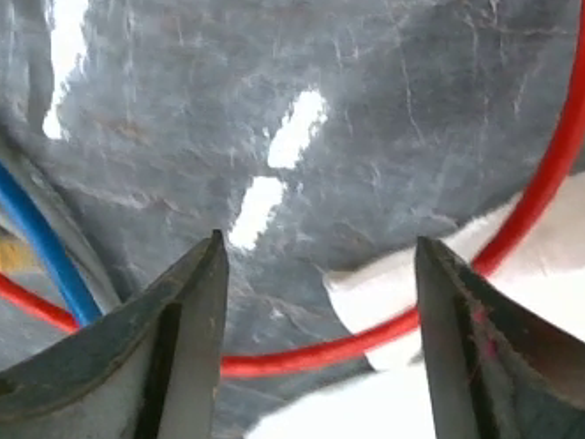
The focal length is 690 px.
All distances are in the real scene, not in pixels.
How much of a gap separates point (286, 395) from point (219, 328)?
0.161 meters

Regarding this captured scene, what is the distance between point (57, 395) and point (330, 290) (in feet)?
0.484

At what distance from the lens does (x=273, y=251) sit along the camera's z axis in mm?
220

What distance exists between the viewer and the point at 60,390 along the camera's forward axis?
0.076 meters

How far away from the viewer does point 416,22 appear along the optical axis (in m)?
0.143

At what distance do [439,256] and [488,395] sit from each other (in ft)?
0.156

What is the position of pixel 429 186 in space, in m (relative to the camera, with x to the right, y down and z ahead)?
(0.036, -0.009, 0.180)

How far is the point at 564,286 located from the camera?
163 mm

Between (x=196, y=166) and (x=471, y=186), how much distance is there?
0.077 m

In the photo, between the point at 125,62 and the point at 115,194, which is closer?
the point at 125,62

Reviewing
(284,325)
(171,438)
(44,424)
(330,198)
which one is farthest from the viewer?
(284,325)

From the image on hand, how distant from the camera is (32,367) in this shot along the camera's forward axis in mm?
86

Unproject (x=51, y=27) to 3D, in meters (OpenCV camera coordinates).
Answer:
(-0.059, -0.048, 0.170)

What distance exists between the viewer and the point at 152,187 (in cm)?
21.0

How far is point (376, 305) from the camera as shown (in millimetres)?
212

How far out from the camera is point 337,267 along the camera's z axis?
21.8cm

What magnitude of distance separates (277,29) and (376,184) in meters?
0.052

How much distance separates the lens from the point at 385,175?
0.182 m

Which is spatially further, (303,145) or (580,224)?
(303,145)

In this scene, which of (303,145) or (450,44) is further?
(303,145)

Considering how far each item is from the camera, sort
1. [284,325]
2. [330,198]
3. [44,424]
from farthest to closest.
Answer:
[284,325], [330,198], [44,424]

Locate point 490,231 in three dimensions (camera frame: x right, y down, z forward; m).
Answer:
(0.051, 0.003, 0.177)
